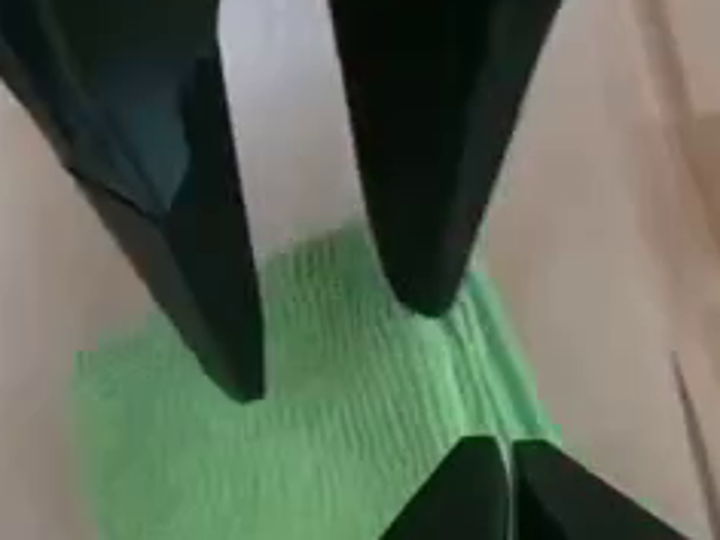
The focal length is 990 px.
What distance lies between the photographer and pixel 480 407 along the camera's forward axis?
182 millimetres

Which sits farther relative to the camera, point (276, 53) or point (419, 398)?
point (276, 53)

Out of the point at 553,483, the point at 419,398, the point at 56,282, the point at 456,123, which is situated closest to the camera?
the point at 553,483

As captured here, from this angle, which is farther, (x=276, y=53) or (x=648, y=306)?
(x=276, y=53)

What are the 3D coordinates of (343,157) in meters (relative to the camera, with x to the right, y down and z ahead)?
(-0.003, -0.023, 0.208)

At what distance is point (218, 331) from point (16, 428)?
0.272ft

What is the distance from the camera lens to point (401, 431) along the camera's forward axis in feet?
0.597

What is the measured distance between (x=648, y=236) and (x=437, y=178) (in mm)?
68

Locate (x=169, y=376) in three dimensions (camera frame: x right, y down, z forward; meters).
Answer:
(-0.036, 0.020, 0.193)

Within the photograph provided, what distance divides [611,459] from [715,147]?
68 millimetres

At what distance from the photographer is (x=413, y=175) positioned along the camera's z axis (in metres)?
0.149

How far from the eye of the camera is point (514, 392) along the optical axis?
0.606 ft

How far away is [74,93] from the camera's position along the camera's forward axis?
0.340 feet

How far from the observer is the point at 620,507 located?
0.276ft

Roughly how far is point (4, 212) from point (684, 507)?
5.82 inches

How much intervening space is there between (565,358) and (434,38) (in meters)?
0.075

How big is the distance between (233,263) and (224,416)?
6.8cm

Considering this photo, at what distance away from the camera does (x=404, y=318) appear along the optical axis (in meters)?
0.189

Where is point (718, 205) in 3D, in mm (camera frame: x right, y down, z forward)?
(72, -13, 195)

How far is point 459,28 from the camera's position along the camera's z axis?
0.444 ft

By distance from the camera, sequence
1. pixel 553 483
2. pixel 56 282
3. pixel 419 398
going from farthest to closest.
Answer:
pixel 56 282 > pixel 419 398 > pixel 553 483

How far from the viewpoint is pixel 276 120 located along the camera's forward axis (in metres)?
0.213

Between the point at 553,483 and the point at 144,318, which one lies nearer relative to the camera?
the point at 553,483
